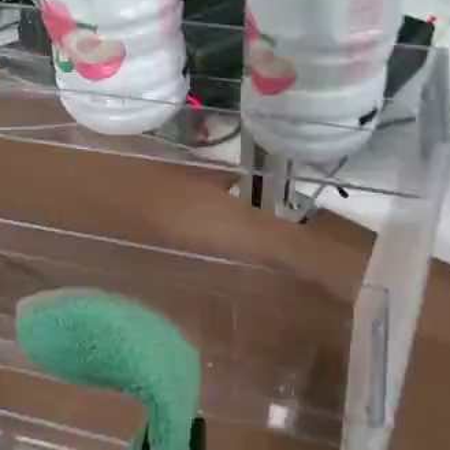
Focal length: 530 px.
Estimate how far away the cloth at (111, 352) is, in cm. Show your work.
True span ≈ 5.6 cm
Edge pixels: (54, 290), (189, 437)
Apparent span = √((189 - 54)² + (437 - 290)²) = 200 px
Depth = focal length × true span / apparent span = 530 × 5.6 / 200 = 14.8 cm
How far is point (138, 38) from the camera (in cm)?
22.4
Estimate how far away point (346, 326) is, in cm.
40.9
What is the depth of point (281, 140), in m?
0.236
